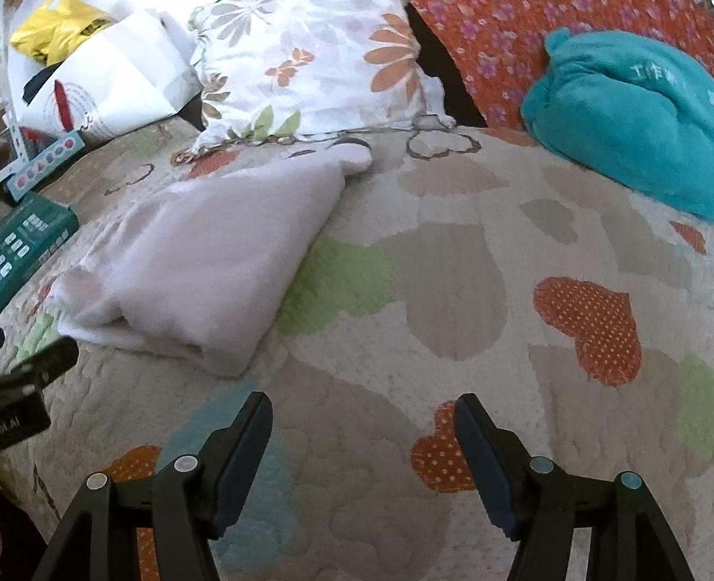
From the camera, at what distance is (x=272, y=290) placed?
176mm

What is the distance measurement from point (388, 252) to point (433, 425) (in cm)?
13.3

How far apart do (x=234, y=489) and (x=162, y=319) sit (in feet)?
0.377

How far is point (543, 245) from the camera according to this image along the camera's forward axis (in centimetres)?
23.3

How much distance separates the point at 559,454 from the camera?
4.63 inches

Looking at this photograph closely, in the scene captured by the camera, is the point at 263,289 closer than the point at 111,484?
No

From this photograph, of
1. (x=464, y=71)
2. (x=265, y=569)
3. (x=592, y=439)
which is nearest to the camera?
(x=265, y=569)

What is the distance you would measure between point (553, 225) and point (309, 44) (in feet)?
1.411

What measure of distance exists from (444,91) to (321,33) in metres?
0.219

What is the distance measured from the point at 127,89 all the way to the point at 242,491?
32.64 inches

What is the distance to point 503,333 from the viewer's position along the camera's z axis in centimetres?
17.6

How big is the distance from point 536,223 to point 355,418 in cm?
22.3

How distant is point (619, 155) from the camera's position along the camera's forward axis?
0.271 meters

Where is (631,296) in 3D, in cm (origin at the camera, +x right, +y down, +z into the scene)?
(20.6, 0.1, 18.6)

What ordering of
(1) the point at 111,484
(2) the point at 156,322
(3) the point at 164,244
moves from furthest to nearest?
1. (3) the point at 164,244
2. (2) the point at 156,322
3. (1) the point at 111,484

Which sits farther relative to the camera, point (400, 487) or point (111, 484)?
point (400, 487)

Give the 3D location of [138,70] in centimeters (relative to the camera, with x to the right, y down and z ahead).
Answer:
(-49.1, -50.4, 50.0)

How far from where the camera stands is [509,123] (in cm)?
48.2

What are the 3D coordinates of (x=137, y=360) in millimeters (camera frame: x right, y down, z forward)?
(-150, 46, 186)

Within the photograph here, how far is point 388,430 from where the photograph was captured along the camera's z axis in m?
0.140

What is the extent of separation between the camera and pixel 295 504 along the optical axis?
118 mm

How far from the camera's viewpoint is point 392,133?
0.434 m
